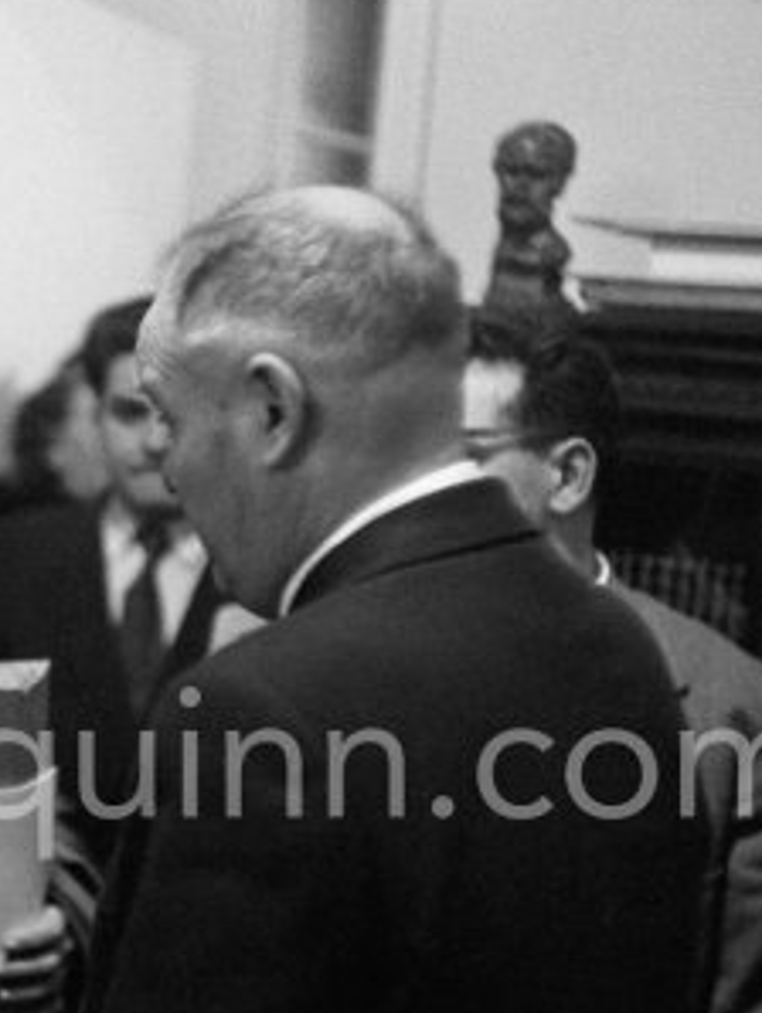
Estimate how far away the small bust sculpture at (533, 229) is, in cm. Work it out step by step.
Edges: (537, 119), (526, 305)
Physical size: about 32.1 cm
Size in the image = sqrt((537 - 526)^2 + (305 - 119)^2) = 186 px
Focal length: about 2850 px
Distance = focal length * physical size / size in the image = 2850 * 32.1 / 186 = 491.9 cm
